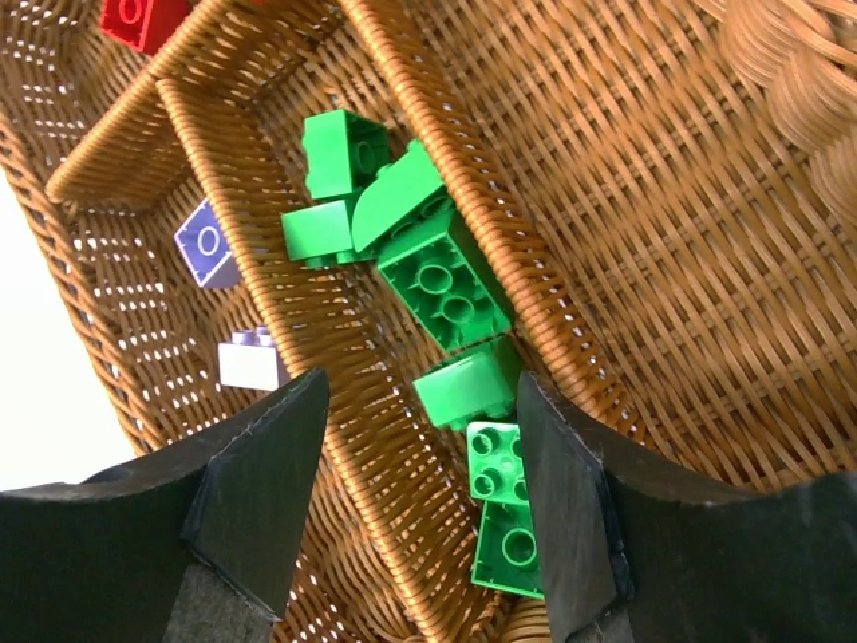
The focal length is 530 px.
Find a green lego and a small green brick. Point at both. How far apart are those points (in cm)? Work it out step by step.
Green lego: pixel (474, 385), depth ≈ 18.7 cm
Small green brick: pixel (506, 556), depth ≈ 18.9 cm
Difference in the image plane ≈ 6.3 cm
Depth difference = 18.9 − 18.7 = 0.2 cm
Total distance = √(difference in the image plane² + depth difference²) = √(6.3² + 0.2²) = 6.3 cm
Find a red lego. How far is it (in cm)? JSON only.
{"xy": [141, 26], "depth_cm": 25.0}
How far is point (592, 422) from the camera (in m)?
0.104
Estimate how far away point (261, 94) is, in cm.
24.1
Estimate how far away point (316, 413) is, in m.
0.137
